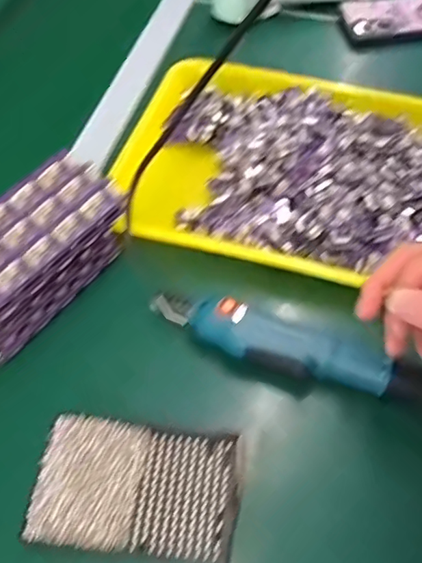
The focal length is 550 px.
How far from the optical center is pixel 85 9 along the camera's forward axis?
0.954 meters

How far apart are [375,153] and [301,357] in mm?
224

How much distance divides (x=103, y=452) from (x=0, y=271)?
15.2 cm

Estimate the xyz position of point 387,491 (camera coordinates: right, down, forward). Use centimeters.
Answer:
(15.9, 18.9, 48.4)

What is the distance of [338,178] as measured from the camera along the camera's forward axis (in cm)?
50.0

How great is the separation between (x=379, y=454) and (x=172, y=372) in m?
0.210

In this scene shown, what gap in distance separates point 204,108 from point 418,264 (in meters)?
0.313

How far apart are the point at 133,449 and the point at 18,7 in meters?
0.876

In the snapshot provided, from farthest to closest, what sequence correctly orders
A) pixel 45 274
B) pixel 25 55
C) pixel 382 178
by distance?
1. pixel 25 55
2. pixel 382 178
3. pixel 45 274

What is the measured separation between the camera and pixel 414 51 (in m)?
0.664

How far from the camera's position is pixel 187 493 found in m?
0.371

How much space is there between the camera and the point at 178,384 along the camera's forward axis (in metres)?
0.546

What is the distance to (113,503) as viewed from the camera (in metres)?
0.361

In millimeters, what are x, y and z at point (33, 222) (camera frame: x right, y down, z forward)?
(-140, -46, 437)

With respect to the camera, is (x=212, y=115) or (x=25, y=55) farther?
(x=25, y=55)

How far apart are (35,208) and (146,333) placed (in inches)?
6.50

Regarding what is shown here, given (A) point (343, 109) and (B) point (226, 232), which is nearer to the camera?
(B) point (226, 232)

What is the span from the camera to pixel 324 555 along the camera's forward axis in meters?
0.489

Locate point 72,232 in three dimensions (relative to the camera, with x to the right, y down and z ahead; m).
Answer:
(-0.109, -0.038, 0.433)

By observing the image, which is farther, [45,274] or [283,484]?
[283,484]

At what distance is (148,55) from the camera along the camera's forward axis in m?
0.720

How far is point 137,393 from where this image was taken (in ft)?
1.767

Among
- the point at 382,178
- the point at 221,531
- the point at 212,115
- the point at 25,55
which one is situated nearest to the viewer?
the point at 221,531
